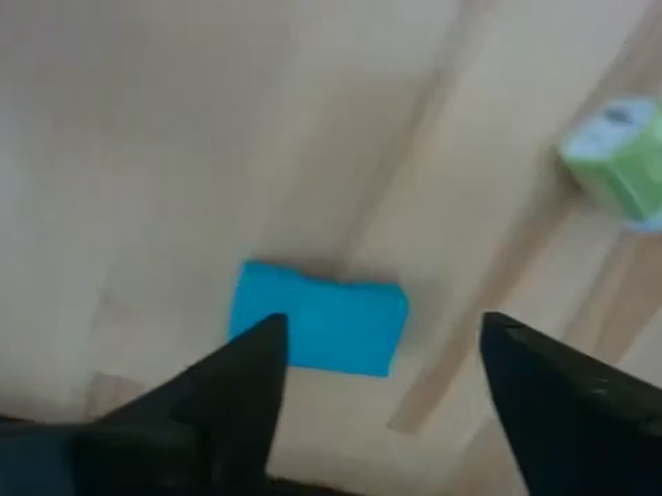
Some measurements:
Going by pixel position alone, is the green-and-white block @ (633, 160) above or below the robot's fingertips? Above
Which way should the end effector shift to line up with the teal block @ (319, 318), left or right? left
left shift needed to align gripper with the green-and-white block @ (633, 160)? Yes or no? No
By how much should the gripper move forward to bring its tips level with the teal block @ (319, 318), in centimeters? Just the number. 4.9
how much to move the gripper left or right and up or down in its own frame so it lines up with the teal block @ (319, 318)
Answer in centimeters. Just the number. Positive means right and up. -2.1, -2.4
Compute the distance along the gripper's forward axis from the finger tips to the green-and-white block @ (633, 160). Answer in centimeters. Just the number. 4.6
